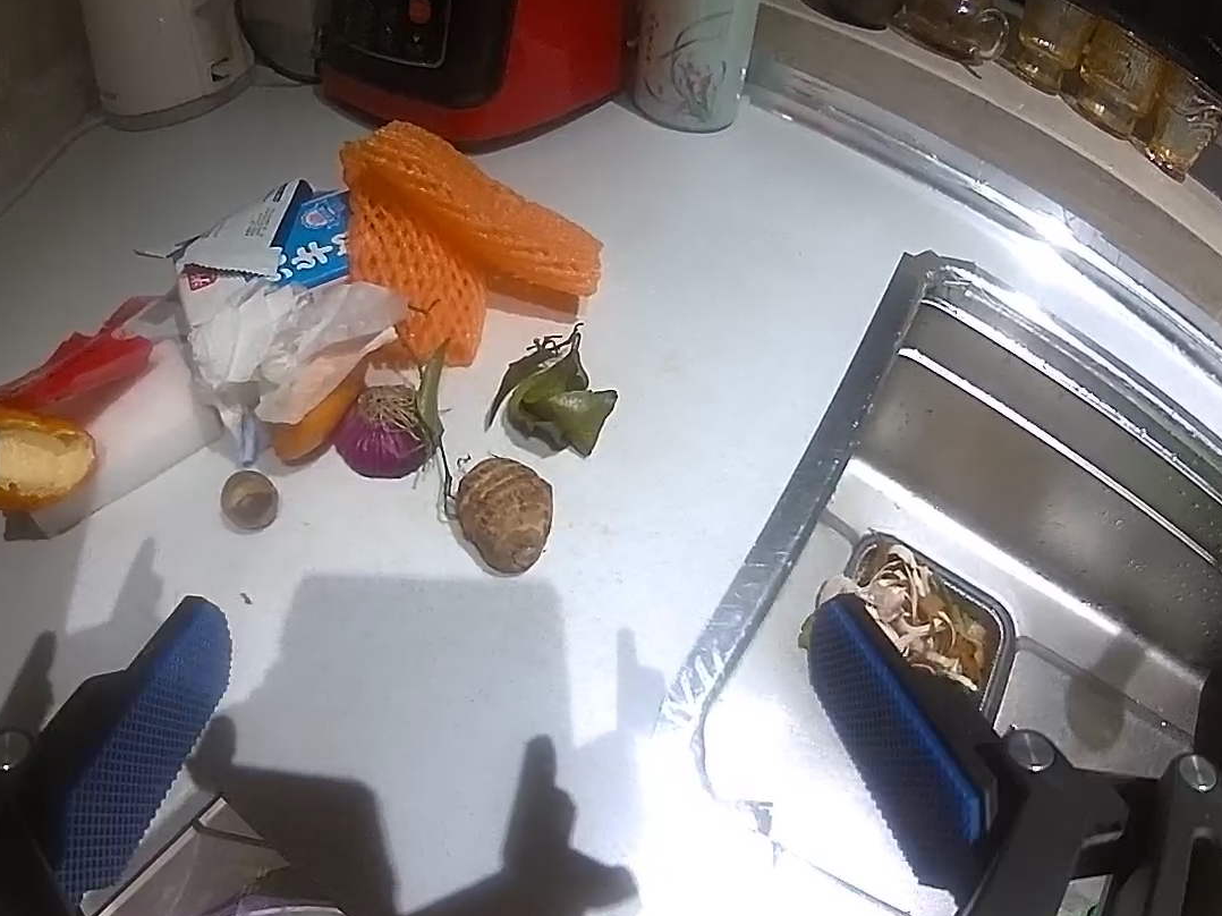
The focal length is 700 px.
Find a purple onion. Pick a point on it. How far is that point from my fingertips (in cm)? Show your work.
Where the fingertips would meet: pixel (523, 598), depth: about 12.9 cm
Purple onion: pixel (383, 440), depth: about 28.7 cm
Forward = object depth - fingertip depth = 28.7 - 12.9 = 15.8 cm
Right of the fingertips: about -5.7 cm
Down from the fingertips: about -2.2 cm
Total distance = sqrt(forward^2 + right^2 + down^2) = sqrt(15.8^2 + (-5.7)^2 + (-2.2)^2) = 16.9 cm
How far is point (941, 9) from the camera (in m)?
0.423
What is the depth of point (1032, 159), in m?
0.400
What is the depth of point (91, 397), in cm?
27.4
